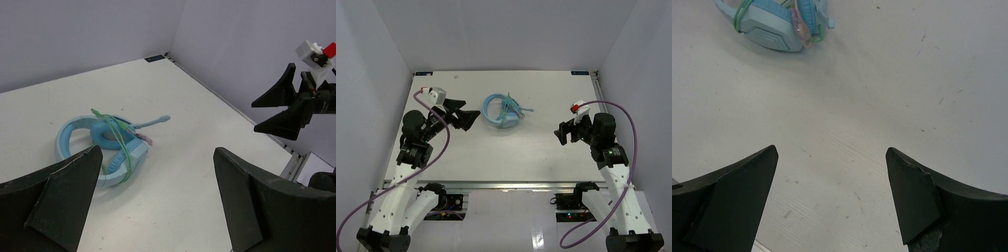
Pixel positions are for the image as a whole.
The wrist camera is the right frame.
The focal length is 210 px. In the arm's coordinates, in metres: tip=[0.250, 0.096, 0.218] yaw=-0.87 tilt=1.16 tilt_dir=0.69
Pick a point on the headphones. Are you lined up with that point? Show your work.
Headphones: at (774, 23)
Going straight down, the gripper lands at: (834, 171)
Offset right in the picture ~ -0.094 m
Offset up in the picture ~ 0.214 m
Picture right, in the arm's axes = (cos(yaw), sin(yaw)) = (cos(-0.87), sin(-0.87)) = (0.645, -0.764)
Picture up, in the arm's axes = (-sin(yaw), cos(yaw)) = (0.764, 0.645)
Move = offset right * picture right + offset up * picture up = -0.094 * (0.645, -0.764) + 0.214 * (0.764, 0.645) = (0.103, 0.210) m
Goal = tip + move = (0.250, 0.096) + (0.103, 0.210) = (0.353, 0.306) m
Distance to move = sqrt(0.103**2 + 0.210**2) = 0.234 m
Lined up (within 0.02 m)? 0.234 >= 0.02, so no
